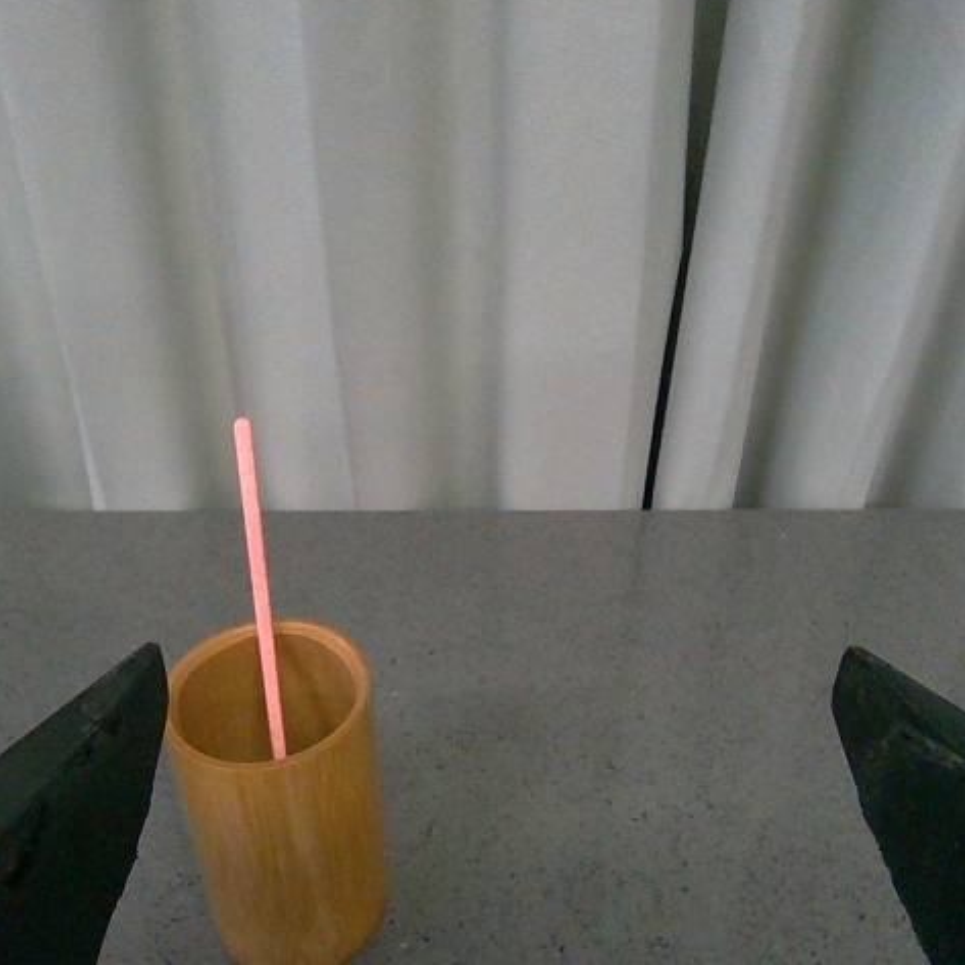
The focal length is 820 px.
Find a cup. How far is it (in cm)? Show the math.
Pixel: (286, 831)
Opposite edges: (184, 803), (377, 786)
Size in pixels = √((377 − 184)² + (803 − 786)²) = 194 px
Real size ≈ 7.1 cm
Depth = focal length × real size ÷ size in pixels = 820 × 7.1 ÷ 194 = 30.0 cm
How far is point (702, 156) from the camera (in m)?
0.55
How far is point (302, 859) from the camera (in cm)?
29.4
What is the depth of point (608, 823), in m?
0.40
